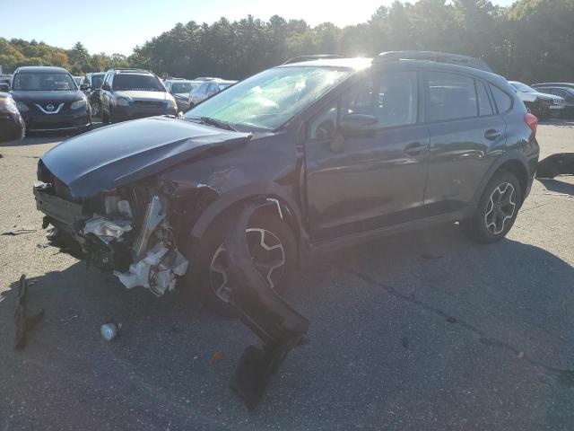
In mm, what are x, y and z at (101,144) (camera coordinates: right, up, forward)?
(-1348, 519, 3480)

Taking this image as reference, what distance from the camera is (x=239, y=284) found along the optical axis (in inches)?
109

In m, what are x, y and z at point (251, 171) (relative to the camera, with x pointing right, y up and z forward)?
(-0.24, 0.30, 3.21)

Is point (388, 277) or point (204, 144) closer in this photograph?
point (204, 144)

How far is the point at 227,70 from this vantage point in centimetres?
7562

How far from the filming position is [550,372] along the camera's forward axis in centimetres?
300

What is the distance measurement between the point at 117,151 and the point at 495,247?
398cm

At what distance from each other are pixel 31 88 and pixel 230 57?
226ft

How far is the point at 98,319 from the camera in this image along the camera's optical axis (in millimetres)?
3314

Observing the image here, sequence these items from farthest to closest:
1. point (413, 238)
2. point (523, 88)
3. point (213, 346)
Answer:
point (523, 88), point (413, 238), point (213, 346)

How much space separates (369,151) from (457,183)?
1263 millimetres

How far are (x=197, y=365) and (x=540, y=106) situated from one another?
22643 mm

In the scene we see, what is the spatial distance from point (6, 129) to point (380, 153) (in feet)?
24.3

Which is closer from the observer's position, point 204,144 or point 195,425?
point 195,425

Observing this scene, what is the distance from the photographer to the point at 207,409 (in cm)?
252

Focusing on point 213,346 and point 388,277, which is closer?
point 213,346

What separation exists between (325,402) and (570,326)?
2.15 metres

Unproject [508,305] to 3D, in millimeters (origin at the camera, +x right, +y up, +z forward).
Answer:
(1789, -726, 3854)

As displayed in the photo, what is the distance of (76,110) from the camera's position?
38.2 feet

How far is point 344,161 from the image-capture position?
366 centimetres

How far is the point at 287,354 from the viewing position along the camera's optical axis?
269 centimetres

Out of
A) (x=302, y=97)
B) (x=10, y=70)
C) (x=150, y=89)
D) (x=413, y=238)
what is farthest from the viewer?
(x=10, y=70)

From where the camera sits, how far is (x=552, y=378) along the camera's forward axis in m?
2.94
